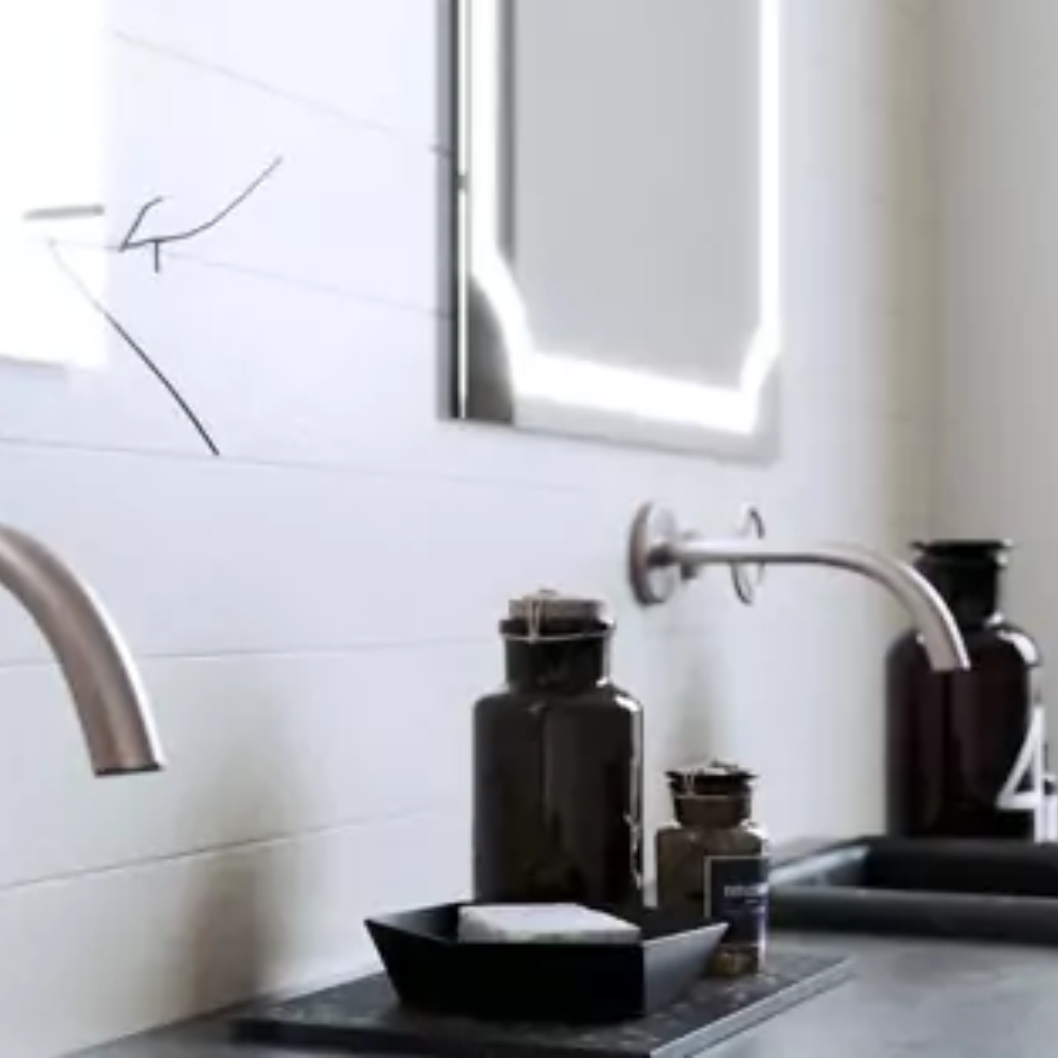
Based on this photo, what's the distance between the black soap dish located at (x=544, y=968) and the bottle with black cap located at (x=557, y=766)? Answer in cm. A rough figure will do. 13 centimeters.
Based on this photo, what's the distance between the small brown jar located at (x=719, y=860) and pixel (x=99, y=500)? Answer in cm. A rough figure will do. 32 centimeters.
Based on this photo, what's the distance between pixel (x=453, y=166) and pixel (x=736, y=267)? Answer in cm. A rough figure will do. 38 centimeters.
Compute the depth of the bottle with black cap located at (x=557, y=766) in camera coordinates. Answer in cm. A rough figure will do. 159 centimeters.
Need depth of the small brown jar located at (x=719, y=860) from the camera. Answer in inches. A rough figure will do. 63 inches.
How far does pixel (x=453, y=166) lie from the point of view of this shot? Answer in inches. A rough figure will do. 68 inches.
